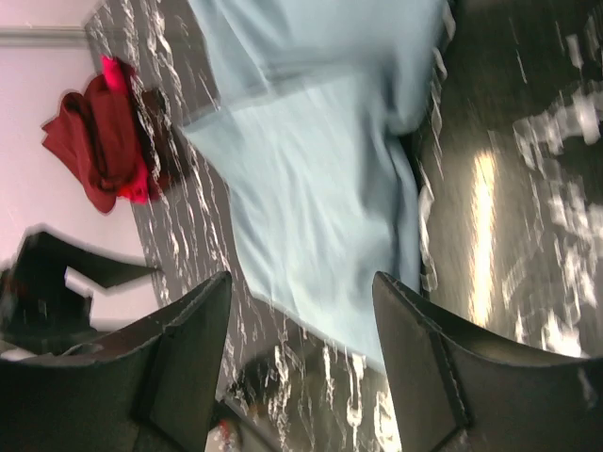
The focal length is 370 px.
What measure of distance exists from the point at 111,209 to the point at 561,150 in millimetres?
803

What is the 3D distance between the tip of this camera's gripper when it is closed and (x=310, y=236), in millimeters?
178

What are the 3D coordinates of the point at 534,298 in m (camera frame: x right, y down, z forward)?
(0.132, 0.039, 0.211)

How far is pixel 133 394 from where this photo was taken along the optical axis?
0.065m

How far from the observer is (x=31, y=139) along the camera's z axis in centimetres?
73.6

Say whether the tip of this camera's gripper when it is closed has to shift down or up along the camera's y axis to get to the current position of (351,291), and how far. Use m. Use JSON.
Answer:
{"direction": "down", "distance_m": 0.027}

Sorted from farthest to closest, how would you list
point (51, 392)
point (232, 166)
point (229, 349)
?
point (229, 349)
point (232, 166)
point (51, 392)

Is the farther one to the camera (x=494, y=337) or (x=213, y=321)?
(x=213, y=321)

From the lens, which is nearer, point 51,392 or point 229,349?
point 51,392

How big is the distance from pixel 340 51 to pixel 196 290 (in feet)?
0.661

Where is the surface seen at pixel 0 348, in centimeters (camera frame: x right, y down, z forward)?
(-24.9, 9.7, 29.8)

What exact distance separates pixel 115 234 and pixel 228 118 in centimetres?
67.7

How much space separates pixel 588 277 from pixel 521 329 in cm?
5.2

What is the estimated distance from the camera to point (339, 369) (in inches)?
15.22

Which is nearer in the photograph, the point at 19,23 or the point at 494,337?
the point at 494,337

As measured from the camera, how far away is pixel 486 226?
0.722 feet

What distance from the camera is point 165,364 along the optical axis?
3.13 inches

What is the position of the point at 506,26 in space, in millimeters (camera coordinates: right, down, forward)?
(100, -102, 182)

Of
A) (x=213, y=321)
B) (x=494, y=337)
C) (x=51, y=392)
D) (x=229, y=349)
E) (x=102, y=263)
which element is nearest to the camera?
(x=51, y=392)

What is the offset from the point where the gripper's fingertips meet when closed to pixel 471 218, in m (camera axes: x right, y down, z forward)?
(0.104, -0.026, 0.077)

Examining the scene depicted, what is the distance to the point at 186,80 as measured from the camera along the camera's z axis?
1.502ft

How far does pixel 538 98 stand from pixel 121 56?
647 mm

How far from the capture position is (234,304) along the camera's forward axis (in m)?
0.551

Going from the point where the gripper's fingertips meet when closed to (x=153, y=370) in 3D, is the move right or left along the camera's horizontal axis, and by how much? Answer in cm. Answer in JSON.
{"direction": "left", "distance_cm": 2.9}

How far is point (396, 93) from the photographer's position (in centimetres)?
22.0

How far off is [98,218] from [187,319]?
0.861m

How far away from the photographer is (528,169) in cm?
19.4
